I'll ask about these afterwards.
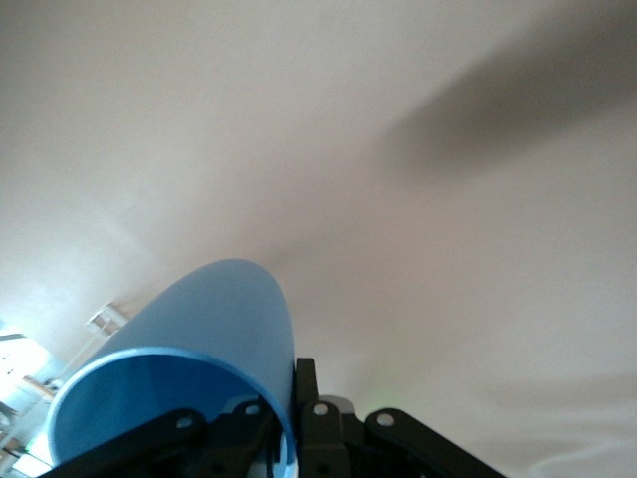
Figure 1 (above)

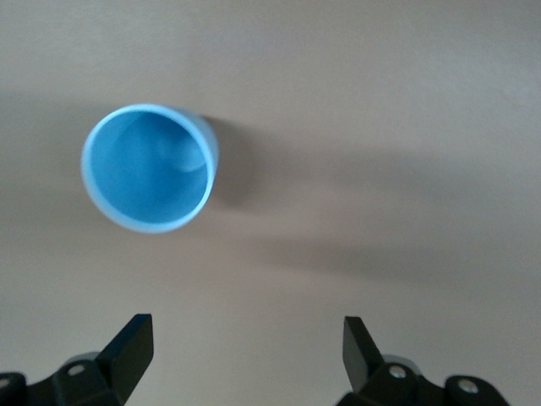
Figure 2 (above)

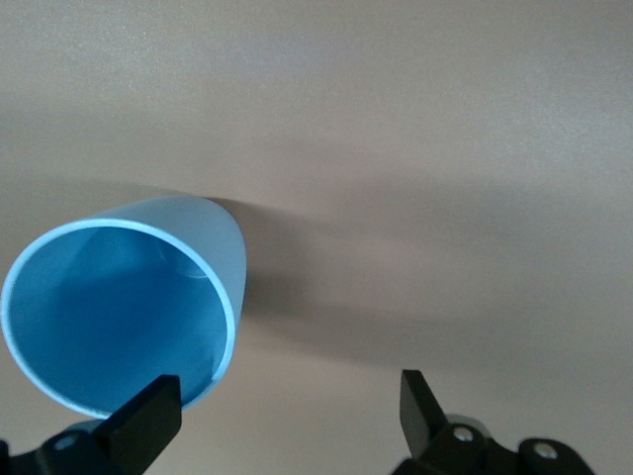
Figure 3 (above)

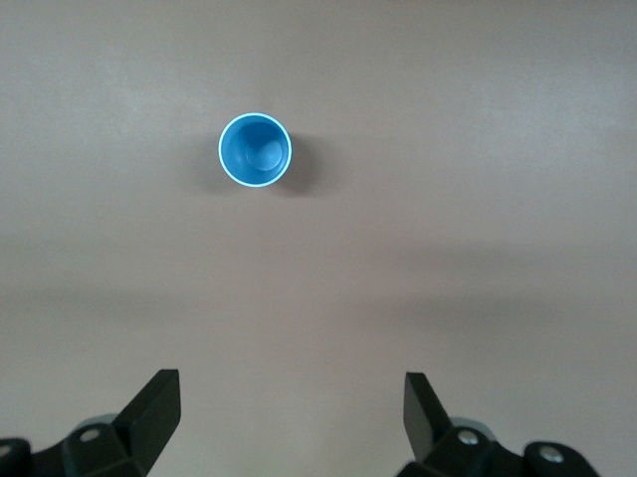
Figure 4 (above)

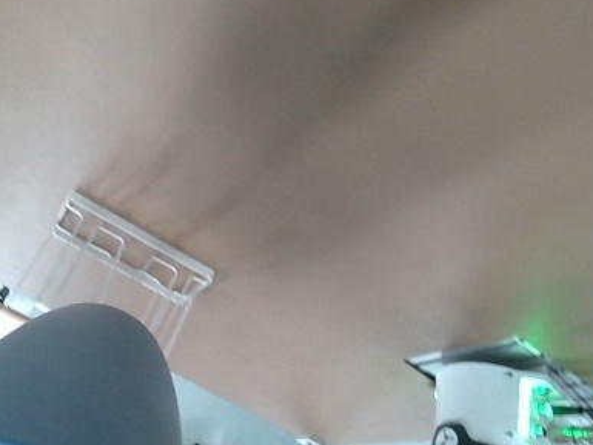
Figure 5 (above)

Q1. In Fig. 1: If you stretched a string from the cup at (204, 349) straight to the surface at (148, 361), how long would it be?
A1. Approx. 3.0 inches

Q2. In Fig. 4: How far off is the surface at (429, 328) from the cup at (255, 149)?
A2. Approx. 14.3 inches

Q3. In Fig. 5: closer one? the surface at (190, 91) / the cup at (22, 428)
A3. The cup at (22, 428)

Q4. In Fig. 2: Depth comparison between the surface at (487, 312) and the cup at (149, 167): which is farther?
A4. The surface at (487, 312)

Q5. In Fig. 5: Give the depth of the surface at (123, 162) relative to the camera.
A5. Approx. 27.5 inches

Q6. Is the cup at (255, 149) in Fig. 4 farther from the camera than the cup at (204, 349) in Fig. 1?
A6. Yes

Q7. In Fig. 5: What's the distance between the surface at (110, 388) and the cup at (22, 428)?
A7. Approx. 1.2 inches

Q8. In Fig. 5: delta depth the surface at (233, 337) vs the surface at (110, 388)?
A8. Approx. 36.0 inches

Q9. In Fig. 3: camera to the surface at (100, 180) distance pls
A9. Approx. 8.8 inches

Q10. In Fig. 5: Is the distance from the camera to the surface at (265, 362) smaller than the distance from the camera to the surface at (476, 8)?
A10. No

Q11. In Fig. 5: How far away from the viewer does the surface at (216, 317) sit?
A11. Approx. 39.2 inches

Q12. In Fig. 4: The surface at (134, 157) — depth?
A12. Approx. 20.5 inches

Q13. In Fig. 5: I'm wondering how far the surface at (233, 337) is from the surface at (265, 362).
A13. Approx. 3.6 inches

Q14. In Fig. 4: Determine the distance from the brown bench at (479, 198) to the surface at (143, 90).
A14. Approx. 18.8 inches

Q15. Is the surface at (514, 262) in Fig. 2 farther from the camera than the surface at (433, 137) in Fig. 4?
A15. No

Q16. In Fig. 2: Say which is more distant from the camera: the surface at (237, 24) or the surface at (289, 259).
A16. The surface at (289, 259)

